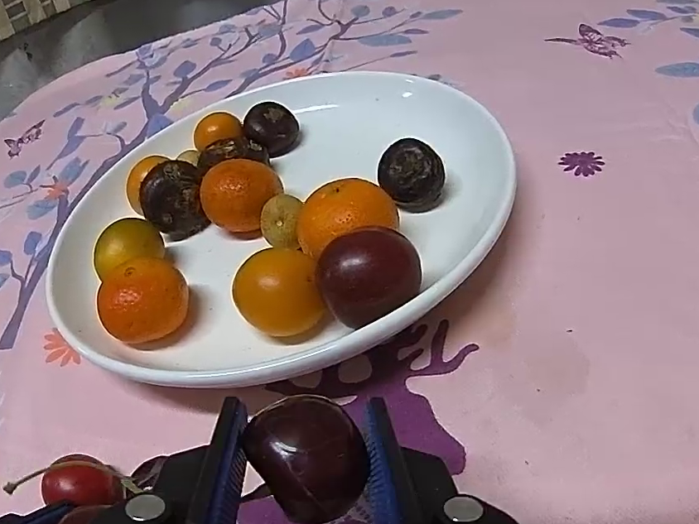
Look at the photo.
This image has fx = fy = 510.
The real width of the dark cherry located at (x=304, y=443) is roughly 2.4 cm.
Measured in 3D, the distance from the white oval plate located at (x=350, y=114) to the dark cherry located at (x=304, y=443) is 26.8 cm.
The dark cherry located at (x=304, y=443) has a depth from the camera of 10.6 cm.
